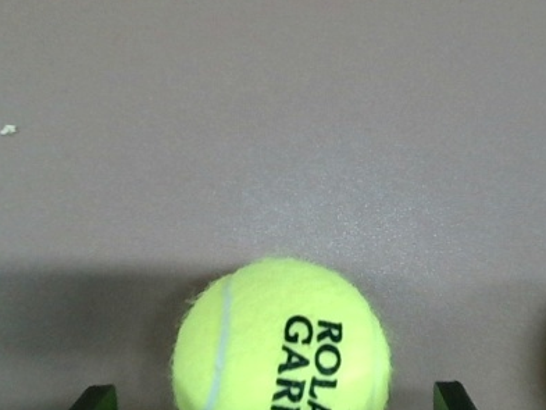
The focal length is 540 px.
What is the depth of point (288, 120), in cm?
21.5
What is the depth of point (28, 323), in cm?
19.3
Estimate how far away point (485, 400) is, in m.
0.212
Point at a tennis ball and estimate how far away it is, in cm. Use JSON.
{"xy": [279, 366], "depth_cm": 14.9}
